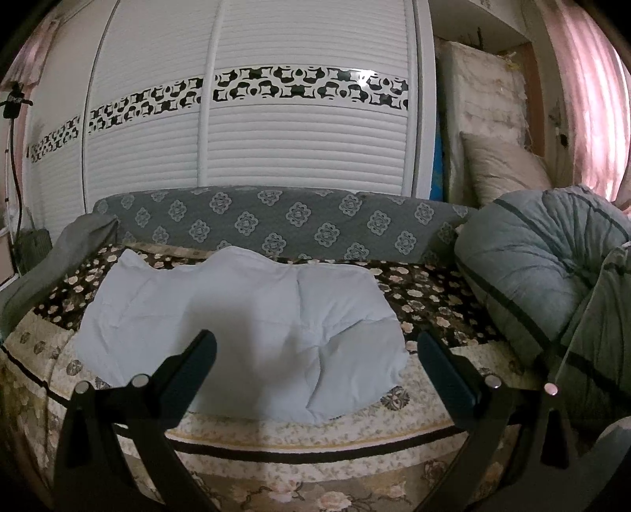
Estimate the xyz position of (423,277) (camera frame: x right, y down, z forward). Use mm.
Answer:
(350, 58, 745)

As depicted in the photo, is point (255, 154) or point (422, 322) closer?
point (422, 322)

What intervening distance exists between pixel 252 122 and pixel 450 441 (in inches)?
48.95

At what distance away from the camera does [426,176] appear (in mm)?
1035

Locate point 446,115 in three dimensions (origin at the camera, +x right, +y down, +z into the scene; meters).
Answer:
(0.752, -0.835, 1.085)

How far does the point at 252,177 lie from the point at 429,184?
835mm

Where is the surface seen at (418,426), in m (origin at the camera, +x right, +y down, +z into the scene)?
(0.153, 0.250, 0.279)

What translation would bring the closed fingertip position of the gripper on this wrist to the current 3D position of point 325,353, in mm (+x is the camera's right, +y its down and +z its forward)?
(11, 89, 182)

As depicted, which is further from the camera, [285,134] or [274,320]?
[285,134]

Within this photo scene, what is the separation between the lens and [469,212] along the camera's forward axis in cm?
85.2

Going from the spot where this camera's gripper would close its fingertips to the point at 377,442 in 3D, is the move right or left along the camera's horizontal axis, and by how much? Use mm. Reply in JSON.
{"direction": "right", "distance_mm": 84}

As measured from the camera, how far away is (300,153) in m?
1.020

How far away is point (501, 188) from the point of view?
0.892 metres

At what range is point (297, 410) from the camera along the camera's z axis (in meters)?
0.261

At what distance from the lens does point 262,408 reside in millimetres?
259

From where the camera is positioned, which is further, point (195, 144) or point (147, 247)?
point (195, 144)

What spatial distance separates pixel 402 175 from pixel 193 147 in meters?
1.037

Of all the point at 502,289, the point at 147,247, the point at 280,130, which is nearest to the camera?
the point at 502,289

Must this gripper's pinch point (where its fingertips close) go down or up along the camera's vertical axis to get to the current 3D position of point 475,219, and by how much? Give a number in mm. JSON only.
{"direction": "up", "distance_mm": 160}

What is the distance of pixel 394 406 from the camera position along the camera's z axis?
32.0cm

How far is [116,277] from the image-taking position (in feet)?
1.205

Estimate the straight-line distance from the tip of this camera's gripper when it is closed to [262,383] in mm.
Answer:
190

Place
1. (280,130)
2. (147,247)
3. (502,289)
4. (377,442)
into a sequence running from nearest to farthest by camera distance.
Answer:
(377,442) < (502,289) < (147,247) < (280,130)

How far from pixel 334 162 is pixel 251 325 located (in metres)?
0.918

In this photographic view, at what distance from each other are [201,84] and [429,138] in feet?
3.772

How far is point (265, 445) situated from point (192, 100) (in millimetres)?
1361

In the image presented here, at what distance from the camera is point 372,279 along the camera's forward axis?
17.23 inches
